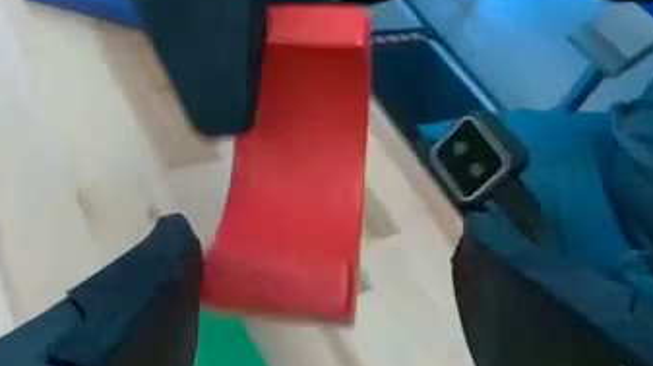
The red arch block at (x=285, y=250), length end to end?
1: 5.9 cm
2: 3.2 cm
1
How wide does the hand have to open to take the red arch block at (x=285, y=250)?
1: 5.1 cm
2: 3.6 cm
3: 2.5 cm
3
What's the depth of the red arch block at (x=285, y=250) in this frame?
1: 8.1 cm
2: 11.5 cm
2
